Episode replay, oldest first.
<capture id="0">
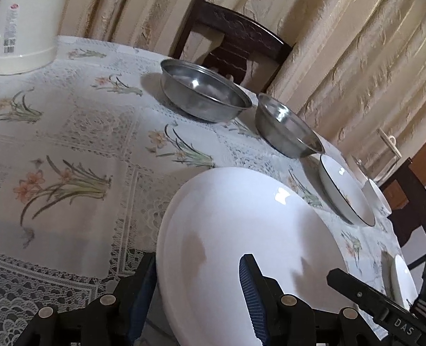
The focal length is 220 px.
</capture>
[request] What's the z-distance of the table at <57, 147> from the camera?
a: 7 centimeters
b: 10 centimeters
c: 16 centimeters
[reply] c: 16 centimeters
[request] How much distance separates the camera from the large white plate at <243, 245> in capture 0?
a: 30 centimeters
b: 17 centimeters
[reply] b: 17 centimeters
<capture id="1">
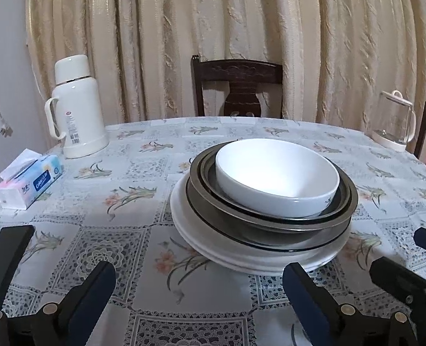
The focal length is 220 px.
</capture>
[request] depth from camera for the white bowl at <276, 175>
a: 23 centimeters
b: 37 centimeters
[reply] a: 23 centimeters
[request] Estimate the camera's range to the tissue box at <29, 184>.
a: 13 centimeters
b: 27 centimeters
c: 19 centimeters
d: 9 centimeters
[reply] b: 27 centimeters
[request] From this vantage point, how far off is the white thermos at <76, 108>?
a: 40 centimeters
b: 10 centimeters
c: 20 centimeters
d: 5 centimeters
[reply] a: 40 centimeters
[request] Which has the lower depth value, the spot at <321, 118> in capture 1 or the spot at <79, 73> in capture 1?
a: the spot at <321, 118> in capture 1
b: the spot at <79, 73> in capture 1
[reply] b: the spot at <79, 73> in capture 1
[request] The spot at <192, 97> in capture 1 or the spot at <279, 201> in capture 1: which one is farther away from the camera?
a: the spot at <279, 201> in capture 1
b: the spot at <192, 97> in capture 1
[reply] b: the spot at <192, 97> in capture 1
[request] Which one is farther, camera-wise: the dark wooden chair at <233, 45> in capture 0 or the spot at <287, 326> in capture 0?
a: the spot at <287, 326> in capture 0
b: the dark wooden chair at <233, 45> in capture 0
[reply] b: the dark wooden chair at <233, 45> in capture 0
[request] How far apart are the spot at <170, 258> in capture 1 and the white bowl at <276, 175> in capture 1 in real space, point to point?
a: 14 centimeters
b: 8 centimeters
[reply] a: 14 centimeters
